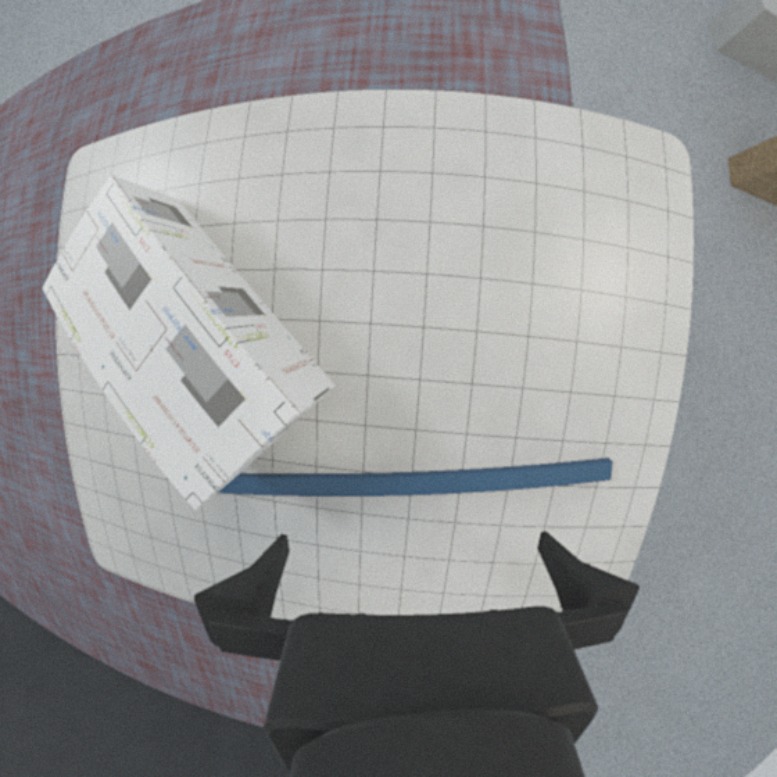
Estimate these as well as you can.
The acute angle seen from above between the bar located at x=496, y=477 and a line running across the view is 5 deg.
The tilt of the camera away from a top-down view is 13 deg.
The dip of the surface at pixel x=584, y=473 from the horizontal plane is 0 deg.
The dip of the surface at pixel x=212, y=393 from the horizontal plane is 0 deg.
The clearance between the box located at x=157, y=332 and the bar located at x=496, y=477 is 0.5 centimeters.
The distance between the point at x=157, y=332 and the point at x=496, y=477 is 18.4 centimeters.
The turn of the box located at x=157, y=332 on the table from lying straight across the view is 48 deg.
